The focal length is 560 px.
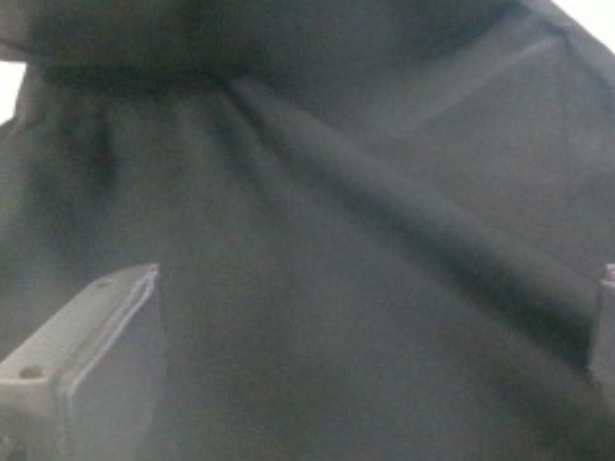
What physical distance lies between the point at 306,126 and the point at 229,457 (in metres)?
0.108

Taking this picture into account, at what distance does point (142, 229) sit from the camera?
166 mm

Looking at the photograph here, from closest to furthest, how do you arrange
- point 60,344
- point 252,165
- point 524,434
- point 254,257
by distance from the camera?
1. point 60,344
2. point 524,434
3. point 254,257
4. point 252,165

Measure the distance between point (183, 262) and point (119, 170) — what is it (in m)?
0.048

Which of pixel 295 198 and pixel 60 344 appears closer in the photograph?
pixel 60 344

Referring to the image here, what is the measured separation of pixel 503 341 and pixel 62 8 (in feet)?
0.532

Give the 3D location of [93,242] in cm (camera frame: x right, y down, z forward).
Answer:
(-6.3, 0.4, 16.6)

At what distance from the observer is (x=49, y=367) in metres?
0.064

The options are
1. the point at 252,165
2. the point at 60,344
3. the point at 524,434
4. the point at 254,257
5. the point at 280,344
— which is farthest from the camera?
the point at 252,165

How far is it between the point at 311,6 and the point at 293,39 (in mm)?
12

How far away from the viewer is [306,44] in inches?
7.52

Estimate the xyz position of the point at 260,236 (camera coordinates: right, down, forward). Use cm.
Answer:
(-1.3, 0.2, 15.5)

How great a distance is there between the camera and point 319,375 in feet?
0.378

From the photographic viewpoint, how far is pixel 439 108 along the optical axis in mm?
177

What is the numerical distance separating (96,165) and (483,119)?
0.407 feet

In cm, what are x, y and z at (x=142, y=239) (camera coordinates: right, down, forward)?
(-4.8, 0.3, 16.4)

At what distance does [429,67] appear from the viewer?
188 mm

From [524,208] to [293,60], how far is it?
0.095 m

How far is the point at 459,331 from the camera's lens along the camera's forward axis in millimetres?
118

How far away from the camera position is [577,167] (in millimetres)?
150

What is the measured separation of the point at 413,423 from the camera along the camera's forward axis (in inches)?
4.04

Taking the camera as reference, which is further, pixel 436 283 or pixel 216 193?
pixel 216 193

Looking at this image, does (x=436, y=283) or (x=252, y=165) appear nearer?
(x=436, y=283)
